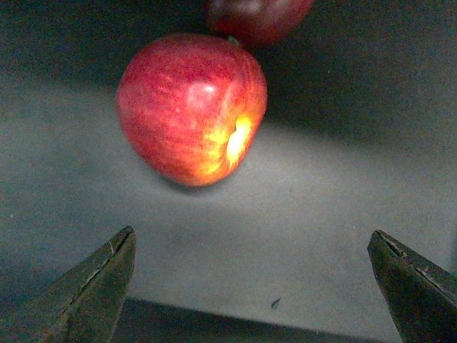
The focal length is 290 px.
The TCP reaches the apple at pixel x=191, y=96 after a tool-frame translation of 2 cm left, 4 cm up and 5 cm forward.
